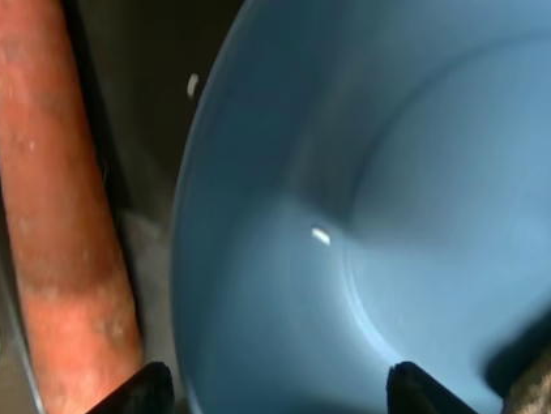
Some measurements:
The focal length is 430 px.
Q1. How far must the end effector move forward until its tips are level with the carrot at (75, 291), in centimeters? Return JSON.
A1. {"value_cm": 2.0}

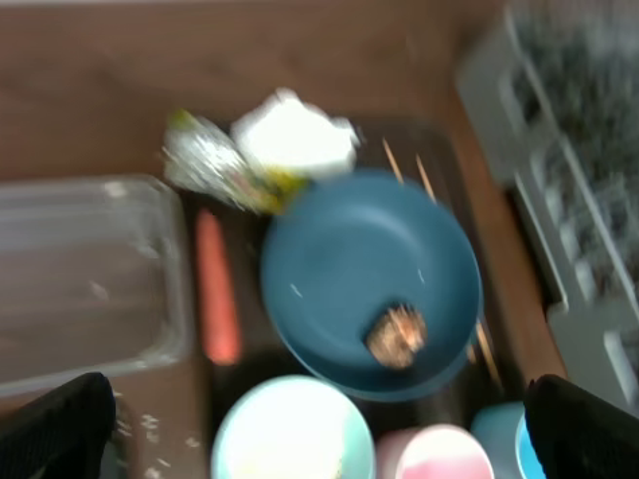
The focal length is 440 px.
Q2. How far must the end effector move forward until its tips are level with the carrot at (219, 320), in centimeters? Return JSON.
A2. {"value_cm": 22.3}

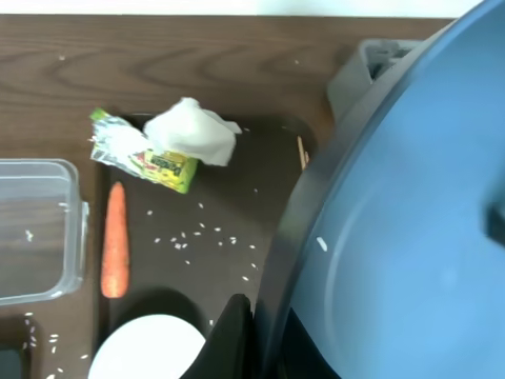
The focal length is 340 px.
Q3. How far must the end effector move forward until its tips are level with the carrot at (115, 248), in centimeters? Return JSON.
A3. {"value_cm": 24.3}

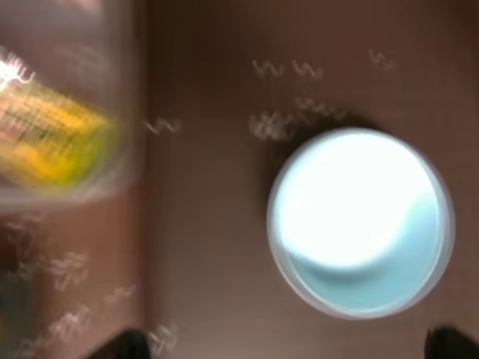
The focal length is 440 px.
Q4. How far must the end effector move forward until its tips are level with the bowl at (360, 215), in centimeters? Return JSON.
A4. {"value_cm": 22.2}

